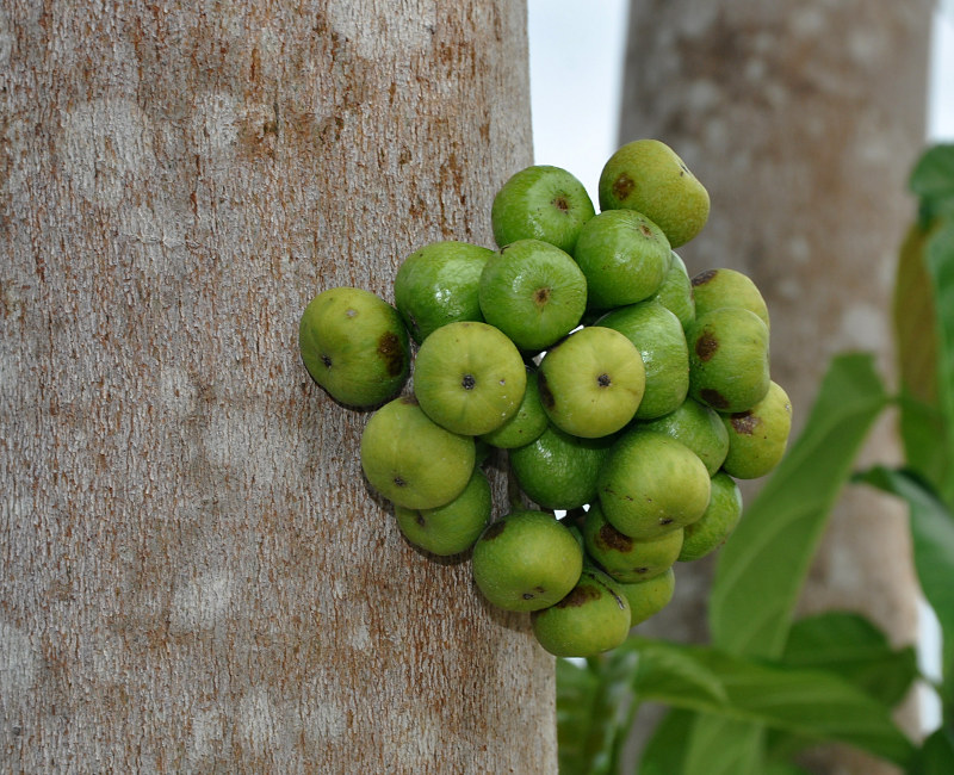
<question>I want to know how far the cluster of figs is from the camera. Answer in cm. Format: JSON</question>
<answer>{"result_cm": 40.3}</answer>
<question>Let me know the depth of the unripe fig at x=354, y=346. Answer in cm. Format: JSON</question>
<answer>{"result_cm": 40.5}</answer>
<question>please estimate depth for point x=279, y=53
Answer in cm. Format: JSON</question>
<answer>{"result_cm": 42.4}</answer>
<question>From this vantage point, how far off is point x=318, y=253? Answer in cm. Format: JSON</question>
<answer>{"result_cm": 42.4}</answer>
